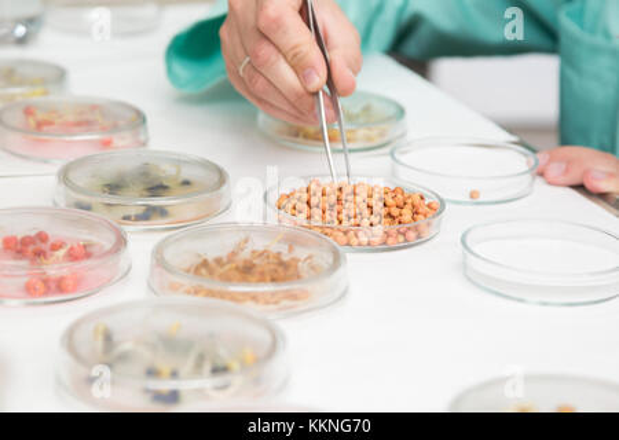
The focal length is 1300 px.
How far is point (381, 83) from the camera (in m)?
1.006
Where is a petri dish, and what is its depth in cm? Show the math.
Pixel: (171, 356)
Edge pixels: (61, 359), (281, 354)
Span in pixels = sqrt((281 - 61)^2 + (359 - 354)^2) = 220 px
Physical span ≈ 9.8 cm
Depth = focal length * physical span / span in pixels = 1300 * 9.8 / 220 = 57.9 cm
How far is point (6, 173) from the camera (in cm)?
78.8
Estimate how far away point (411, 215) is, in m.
0.729
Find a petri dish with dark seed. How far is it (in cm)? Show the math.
Pixel: (145, 187)
Edge pixels: (58, 183), (229, 193)
Span in pixels = sqrt((229 - 58)^2 + (193 - 183)^2) = 171 px
Physical span ≈ 9.9 cm
Depth = focal length * physical span / span in pixels = 1300 * 9.9 / 171 = 75.3 cm
